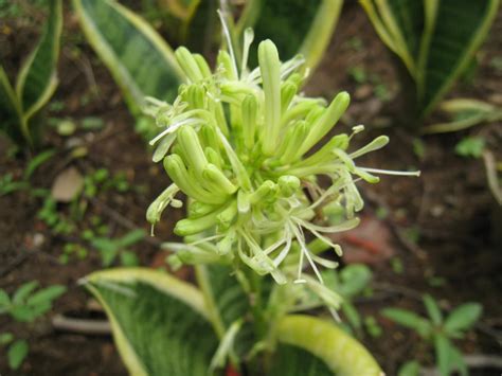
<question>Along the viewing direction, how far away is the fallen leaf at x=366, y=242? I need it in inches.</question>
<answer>17.1 in from the camera.</answer>
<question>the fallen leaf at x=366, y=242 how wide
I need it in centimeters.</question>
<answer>I'd put it at 2.8 cm.</answer>
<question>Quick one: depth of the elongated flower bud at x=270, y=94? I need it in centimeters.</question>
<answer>That's 26.9 cm.</answer>
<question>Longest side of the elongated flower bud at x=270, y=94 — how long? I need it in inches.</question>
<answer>It comes to about 1.4 in.</answer>
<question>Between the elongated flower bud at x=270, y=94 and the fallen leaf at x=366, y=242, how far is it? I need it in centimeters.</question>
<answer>Best guess: 18.0 cm.</answer>
